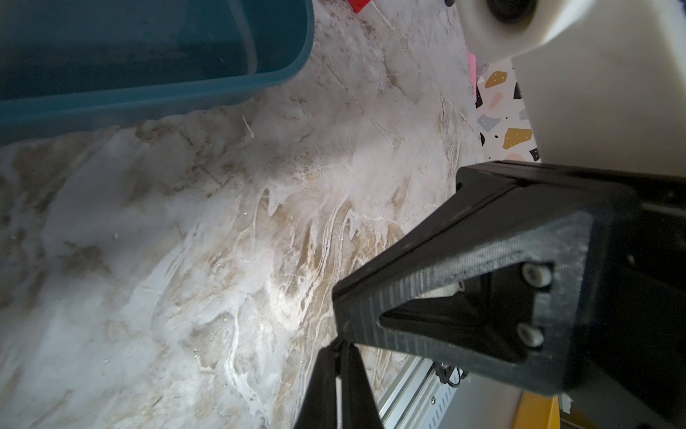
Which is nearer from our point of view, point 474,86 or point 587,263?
point 587,263

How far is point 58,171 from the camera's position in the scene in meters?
0.123

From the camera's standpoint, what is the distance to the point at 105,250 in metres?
0.134

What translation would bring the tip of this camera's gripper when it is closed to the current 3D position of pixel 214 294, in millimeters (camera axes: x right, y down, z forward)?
(-87, -4, 74)

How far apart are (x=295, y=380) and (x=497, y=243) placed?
206 mm

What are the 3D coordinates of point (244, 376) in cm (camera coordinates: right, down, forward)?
(-7.1, 10.8, 18.2)

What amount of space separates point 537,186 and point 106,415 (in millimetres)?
229

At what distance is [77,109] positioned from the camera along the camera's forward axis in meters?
0.083

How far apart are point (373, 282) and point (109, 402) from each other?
0.166m

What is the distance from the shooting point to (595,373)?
0.070m

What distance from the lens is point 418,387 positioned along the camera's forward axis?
0.334 m

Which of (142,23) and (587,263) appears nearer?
(587,263)

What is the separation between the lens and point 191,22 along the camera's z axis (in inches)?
6.29

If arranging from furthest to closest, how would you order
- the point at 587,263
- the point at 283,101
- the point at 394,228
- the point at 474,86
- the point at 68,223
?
1. the point at 474,86
2. the point at 394,228
3. the point at 283,101
4. the point at 68,223
5. the point at 587,263

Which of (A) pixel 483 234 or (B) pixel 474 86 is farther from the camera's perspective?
(B) pixel 474 86

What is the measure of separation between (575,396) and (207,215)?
19.8cm

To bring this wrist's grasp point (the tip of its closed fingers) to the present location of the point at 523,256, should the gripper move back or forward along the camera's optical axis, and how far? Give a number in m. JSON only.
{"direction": "back", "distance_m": 0.031}

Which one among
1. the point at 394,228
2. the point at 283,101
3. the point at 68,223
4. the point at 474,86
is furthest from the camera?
the point at 474,86

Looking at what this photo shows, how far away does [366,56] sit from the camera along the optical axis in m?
0.276

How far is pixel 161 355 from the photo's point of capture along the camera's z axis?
14.9 centimetres

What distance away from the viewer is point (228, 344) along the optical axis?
175 millimetres

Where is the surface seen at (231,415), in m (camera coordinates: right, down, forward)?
(-0.078, 0.132, 0.176)

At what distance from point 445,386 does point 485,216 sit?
40.9cm

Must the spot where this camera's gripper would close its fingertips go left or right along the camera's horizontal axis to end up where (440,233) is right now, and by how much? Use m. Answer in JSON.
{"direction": "right", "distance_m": 0.035}

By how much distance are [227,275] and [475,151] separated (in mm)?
495

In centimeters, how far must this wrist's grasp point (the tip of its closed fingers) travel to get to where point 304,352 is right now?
13.7

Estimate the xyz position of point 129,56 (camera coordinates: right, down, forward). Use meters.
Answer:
(-0.121, -0.091, 0.140)
